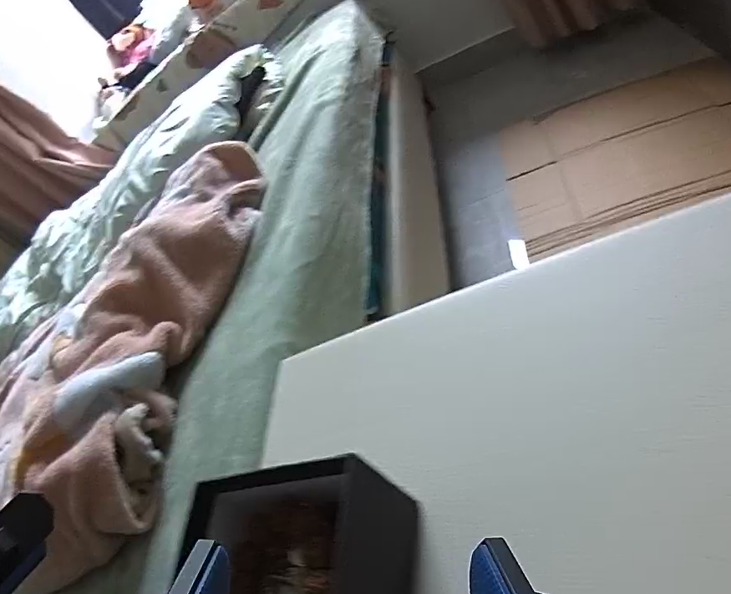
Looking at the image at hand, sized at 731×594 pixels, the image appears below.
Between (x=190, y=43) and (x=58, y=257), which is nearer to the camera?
(x=58, y=257)

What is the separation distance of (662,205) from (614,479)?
81.6 cm

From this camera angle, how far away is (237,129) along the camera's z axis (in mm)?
827

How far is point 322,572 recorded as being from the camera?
7.76 inches

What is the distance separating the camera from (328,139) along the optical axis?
68.6cm

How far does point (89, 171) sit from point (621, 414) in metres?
2.033

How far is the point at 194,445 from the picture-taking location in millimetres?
377

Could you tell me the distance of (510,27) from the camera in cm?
148.1

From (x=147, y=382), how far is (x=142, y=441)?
7.5 cm

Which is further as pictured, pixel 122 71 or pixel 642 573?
pixel 122 71

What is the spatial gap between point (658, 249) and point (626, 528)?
0.488 feet

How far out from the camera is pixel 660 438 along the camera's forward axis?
0.184m

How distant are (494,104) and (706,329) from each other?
134.2 cm

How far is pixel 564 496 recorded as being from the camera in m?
0.194

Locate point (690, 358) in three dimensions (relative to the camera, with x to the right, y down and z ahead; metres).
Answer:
(0.145, 0.019, 0.197)

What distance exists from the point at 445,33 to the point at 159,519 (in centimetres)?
162.9

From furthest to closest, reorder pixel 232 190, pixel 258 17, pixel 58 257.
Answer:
pixel 258 17
pixel 58 257
pixel 232 190

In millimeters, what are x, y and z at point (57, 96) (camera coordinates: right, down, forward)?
(-1267, -943, 1807)

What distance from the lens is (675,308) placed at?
217 mm

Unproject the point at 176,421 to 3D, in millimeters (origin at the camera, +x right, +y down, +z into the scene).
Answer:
(-164, 103, 414)

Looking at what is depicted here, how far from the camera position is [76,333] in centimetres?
50.6

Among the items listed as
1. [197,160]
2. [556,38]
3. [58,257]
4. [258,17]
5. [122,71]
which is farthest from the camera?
[122,71]

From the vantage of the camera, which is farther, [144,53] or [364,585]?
[144,53]
